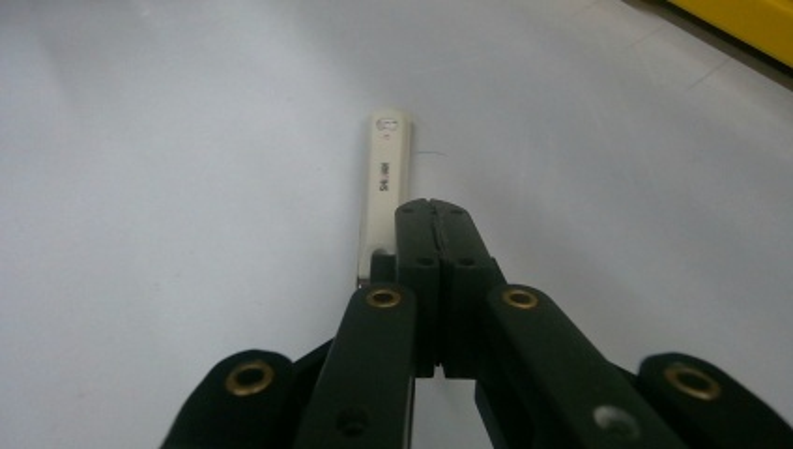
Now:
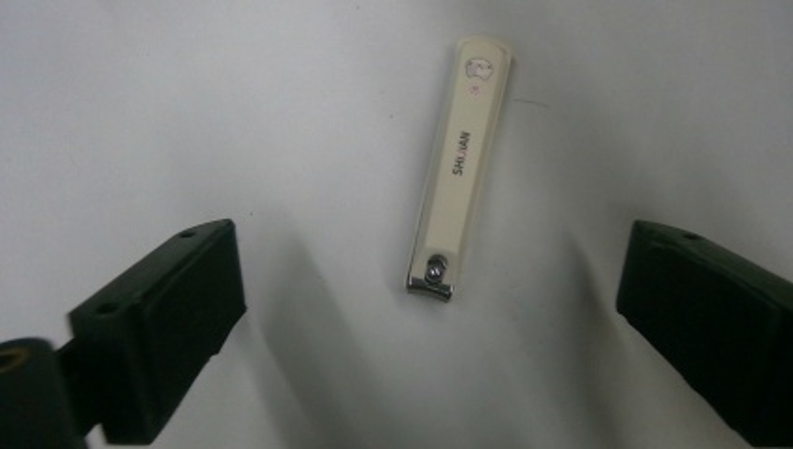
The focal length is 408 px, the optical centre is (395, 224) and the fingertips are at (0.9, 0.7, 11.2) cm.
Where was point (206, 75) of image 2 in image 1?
[157, 149]
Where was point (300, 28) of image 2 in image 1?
[242, 114]
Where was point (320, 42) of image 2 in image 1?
[260, 121]
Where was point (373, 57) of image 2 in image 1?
[303, 129]
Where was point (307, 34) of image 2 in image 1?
[248, 117]
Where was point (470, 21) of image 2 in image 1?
[377, 101]
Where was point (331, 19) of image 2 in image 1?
[269, 107]
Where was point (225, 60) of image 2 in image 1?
[175, 138]
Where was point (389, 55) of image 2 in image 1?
[317, 127]
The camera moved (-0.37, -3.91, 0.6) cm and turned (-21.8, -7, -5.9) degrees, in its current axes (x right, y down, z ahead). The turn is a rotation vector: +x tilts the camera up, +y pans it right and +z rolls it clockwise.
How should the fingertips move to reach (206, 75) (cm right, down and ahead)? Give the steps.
Match in image 1: (157, 149)
Lens distortion: small
With the camera's turn undone = (157, 149) rotated by (21.8, 7, 5.9) degrees = (205, -47)
Parallax in y = -47 - 75 = -122 px
Pixels from centre = -47 - 224 = -271 px
Depth = (focal length * move down - pixels from centre * move ahead) / parallax = (408 * (-3.91) - (-271) * 0.6) / (-122) = (-1595.28 - (-162.6)) / (-122) = -1432.68 / (-122) = 11.7 cm
Right of the camera = (x - centre x) * depth / focal length = (206 - 395) * 11.7 / 408 = -5.4 cm
Down from the camera = (y - centre y) * depth / focal length = (75 - 224) * 11.7 / 408 = -4.3 cm
Offset = (right, down, depth) - fingertips = (-5.4, -4.3, 11.7) - (0.9, 0.7, 11.2) = (-6.3, -5.0, 0.5) cm
If I closed now, would that point be between the fingertips? no
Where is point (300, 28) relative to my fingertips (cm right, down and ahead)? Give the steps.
Match in image 1: (242, 114)
Lens distortion: small
With the camera's turn undone = (242, 114) rotated by (21.8, 7, 5.9) degrees = (294, -89)
Parallax in y = -89 - 28 = -117 px
Pixels from centre = -89 - 224 = -313 px
Depth = (focal length * move down - pixels from centre * move ahead) / parallax = (408 * (-3.91) - (-313) * 0.6) / (-117) = (-1595.28 - (-187.8)) / (-117) = -1407.48 / (-117) = 12.0 cm
Right of the camera = (x - centre x) * depth / focal length = (300 - 395) * 12.0 / 408 = -2.8 cm
Down from the camera = (y - centre y) * depth / focal length = (28 - 224) * 12.0 / 408 = -5.8 cm
Offset = (right, down, depth) - fingertips = (-2.8, -5.8, 12.0) - (0.9, 0.7, 11.2) = (-3.7, -6.5, 0.8) cm
If I closed now, would that point be between the fingertips? no
